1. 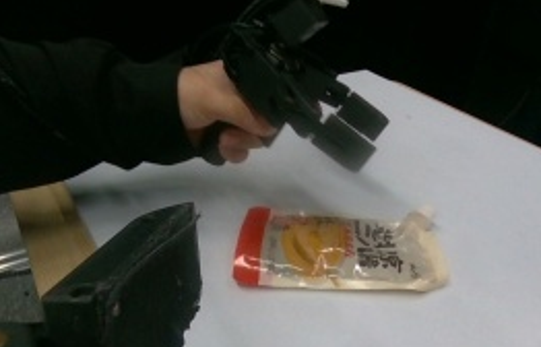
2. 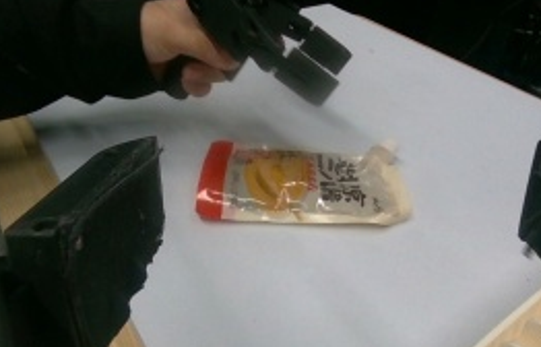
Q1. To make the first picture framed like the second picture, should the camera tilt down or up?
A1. down

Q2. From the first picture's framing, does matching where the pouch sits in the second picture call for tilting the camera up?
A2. no

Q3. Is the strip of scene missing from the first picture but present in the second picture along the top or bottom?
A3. bottom

